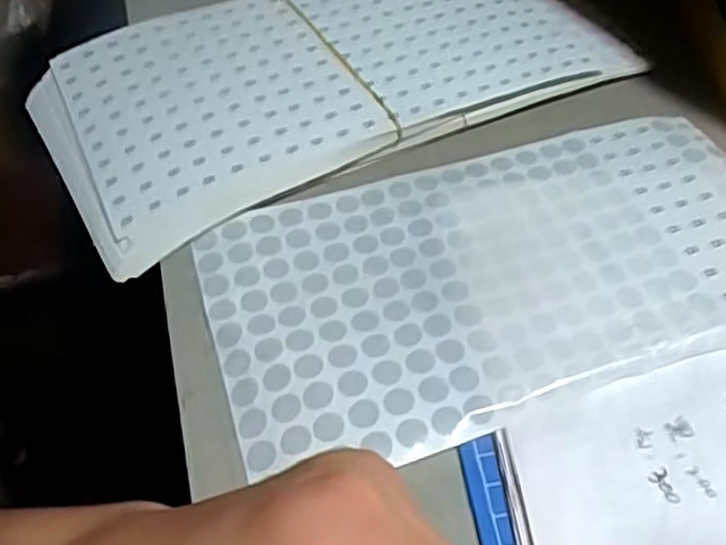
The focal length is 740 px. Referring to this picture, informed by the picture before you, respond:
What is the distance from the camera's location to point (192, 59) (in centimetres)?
35.1

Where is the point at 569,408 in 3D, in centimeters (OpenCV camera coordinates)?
(6.8, 4.5, 24.1)

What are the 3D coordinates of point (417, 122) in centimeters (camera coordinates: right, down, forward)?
(2.4, -6.5, 32.0)

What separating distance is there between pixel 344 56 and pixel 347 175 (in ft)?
0.223

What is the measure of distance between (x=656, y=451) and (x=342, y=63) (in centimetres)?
21.7

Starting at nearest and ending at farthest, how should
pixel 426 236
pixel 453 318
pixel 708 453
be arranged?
pixel 708 453 → pixel 453 318 → pixel 426 236

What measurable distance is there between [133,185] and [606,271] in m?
0.192

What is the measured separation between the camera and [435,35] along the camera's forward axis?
0.352 meters

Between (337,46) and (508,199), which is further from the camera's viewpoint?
(337,46)

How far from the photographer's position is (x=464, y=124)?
1.089 feet

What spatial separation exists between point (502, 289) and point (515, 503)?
0.078m

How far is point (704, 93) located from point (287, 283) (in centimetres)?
32.8

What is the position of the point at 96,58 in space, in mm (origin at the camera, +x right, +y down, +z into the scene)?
(-127, -103, 361)

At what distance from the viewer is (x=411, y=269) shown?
27.9 centimetres

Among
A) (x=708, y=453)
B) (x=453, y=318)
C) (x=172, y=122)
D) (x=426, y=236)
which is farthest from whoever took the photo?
(x=172, y=122)

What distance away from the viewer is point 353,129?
31.4 cm

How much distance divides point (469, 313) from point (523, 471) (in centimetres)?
5.9

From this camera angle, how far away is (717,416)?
9.42 inches

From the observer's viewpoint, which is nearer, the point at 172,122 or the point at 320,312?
the point at 320,312

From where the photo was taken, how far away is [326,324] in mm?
266

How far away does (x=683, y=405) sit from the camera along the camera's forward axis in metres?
0.241

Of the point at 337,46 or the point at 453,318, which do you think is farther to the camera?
the point at 337,46

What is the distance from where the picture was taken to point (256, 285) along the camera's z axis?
0.920 feet
